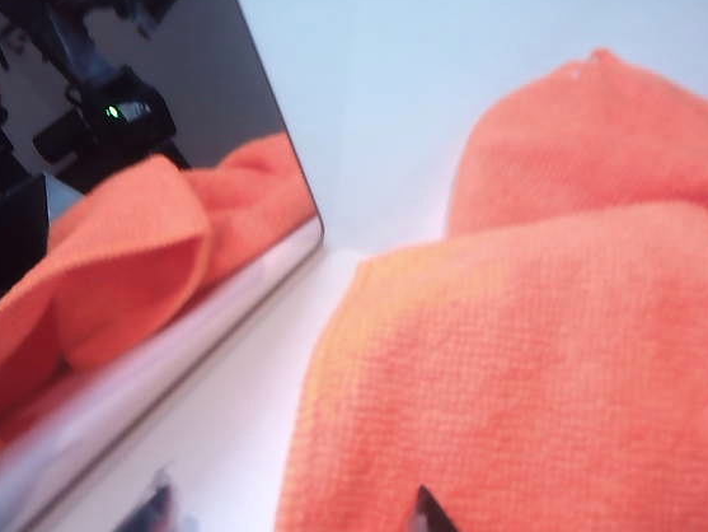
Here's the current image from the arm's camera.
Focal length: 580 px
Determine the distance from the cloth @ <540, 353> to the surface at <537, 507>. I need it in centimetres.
~2.8 centimetres.
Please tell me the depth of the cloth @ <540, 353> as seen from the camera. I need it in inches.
~4.4 inches.
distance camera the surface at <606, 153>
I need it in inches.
~7.6 inches.
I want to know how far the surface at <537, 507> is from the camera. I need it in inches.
~3.9 inches.
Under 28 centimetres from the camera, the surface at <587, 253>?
Yes.
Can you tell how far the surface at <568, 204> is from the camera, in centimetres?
~19.4 centimetres.
